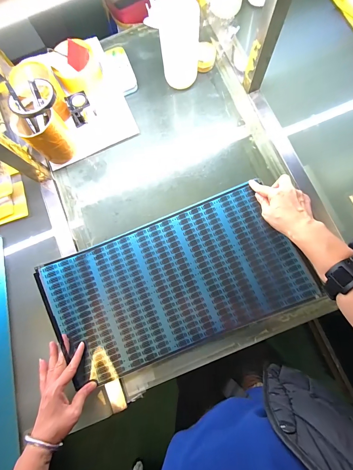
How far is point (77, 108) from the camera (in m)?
0.47
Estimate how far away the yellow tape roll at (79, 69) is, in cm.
49.7
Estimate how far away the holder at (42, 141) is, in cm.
46.7
